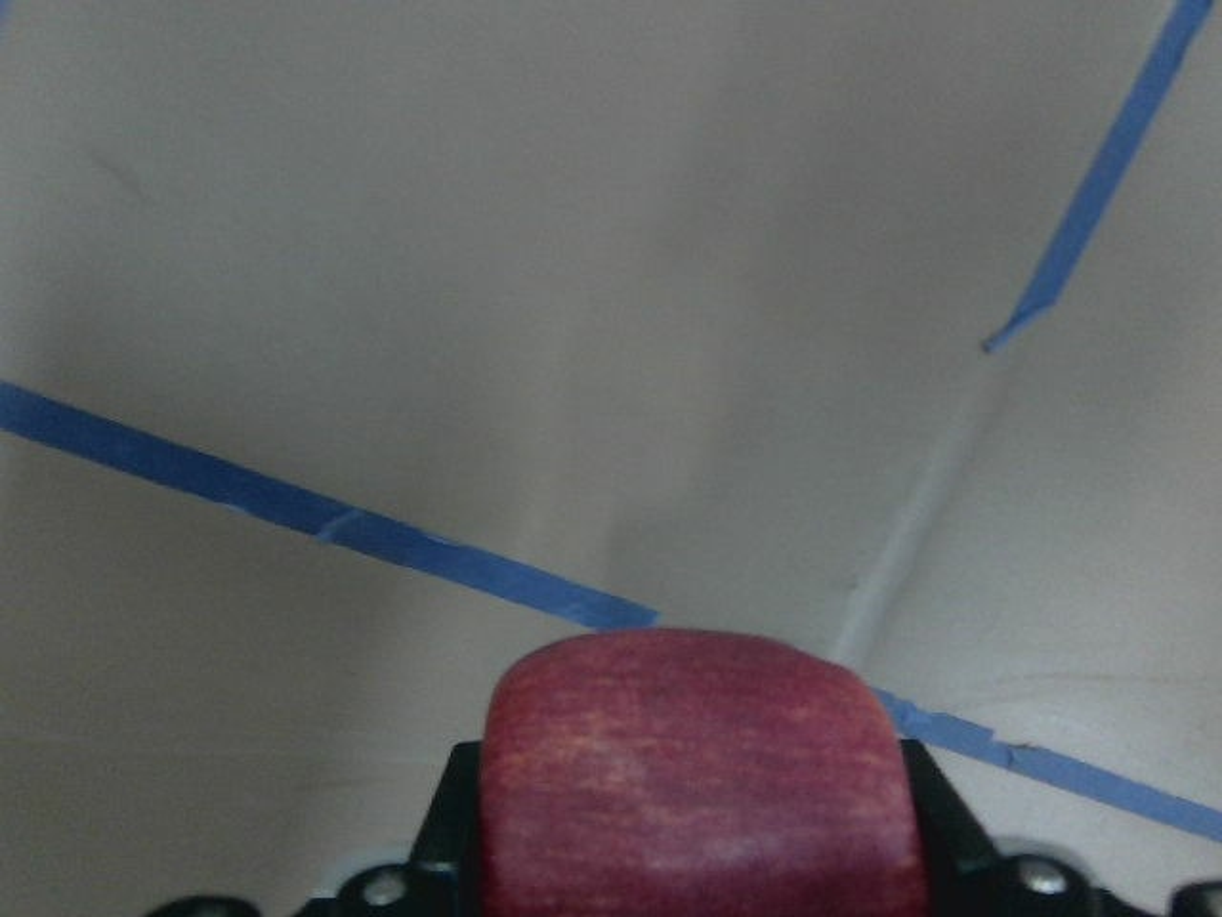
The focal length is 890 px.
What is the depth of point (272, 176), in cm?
17.8
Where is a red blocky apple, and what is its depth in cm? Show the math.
Pixel: (673, 772)
Opposite edges: (482, 773), (904, 773)
Span in the image = 904 - 482 = 422 px
True span: about 6.4 cm
Depth = focal length * true span / span in the image = 890 * 6.4 / 422 = 13.5 cm
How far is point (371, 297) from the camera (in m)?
0.187
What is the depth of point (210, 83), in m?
0.172
